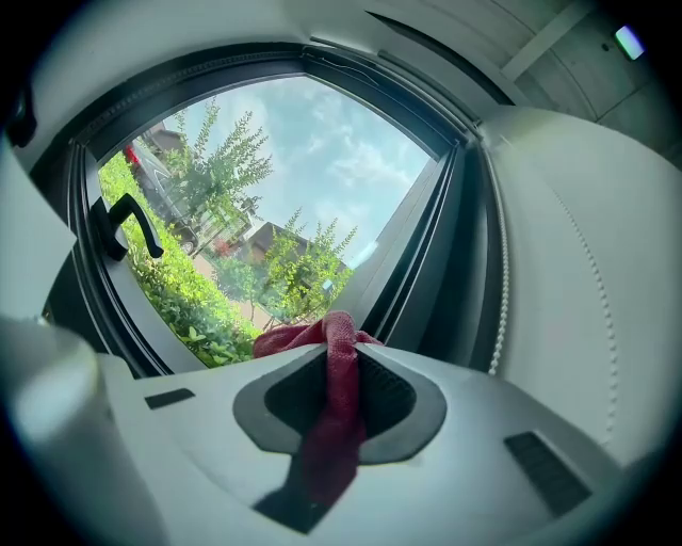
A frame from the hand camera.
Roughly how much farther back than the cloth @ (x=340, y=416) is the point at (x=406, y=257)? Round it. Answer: About 10 centimeters.
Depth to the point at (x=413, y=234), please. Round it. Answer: About 20 centimeters.
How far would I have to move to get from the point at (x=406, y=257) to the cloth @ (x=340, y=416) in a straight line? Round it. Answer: About 16 centimeters.
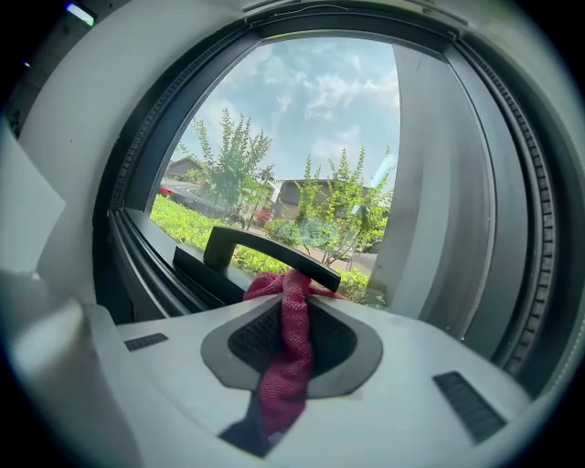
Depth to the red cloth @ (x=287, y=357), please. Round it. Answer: About 8 centimeters.
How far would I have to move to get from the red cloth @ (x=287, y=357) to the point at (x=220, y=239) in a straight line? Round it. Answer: About 11 centimeters.
